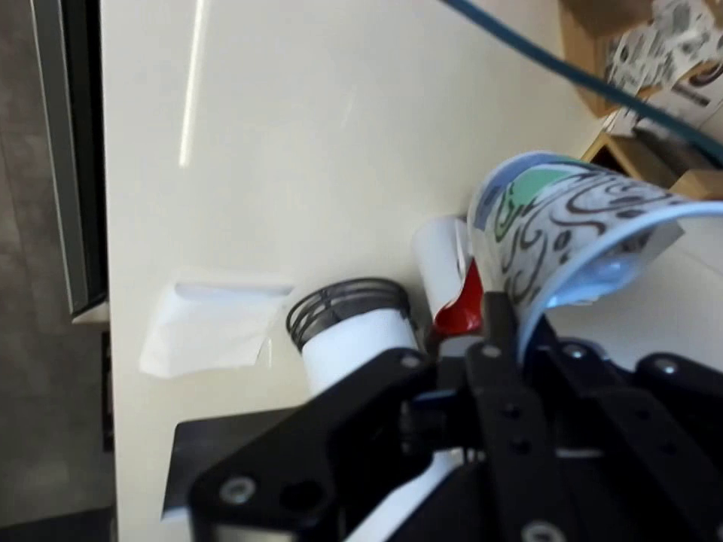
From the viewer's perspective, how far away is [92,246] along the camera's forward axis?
598mm

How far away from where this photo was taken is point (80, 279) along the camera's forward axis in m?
0.63

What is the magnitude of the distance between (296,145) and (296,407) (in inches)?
22.43

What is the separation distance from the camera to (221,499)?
85 mm

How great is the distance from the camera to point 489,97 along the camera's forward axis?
1.638ft

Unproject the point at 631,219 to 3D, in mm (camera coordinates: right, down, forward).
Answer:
(69, -13, 136)

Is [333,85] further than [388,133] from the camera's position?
No

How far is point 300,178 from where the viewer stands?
0.53m

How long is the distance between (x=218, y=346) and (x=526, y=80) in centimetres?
46.6

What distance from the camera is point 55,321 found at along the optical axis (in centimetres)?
182.2

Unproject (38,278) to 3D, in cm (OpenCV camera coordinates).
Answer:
(-92.0, 2.1, 166.2)

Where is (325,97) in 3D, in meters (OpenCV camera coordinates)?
(-0.029, -0.143, 0.458)

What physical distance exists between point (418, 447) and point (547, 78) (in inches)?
18.12

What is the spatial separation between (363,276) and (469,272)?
158mm

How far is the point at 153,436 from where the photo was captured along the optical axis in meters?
0.89

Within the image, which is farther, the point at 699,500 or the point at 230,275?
the point at 230,275

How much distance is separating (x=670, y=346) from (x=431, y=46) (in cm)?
32.7

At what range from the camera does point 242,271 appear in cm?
61.7

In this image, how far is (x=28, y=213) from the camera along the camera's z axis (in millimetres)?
1488

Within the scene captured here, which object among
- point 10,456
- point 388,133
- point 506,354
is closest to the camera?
point 506,354

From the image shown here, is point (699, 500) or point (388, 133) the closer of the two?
point (699, 500)

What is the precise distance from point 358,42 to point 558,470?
401 millimetres

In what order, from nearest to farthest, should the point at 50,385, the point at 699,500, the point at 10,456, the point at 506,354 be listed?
the point at 699,500 → the point at 506,354 → the point at 50,385 → the point at 10,456
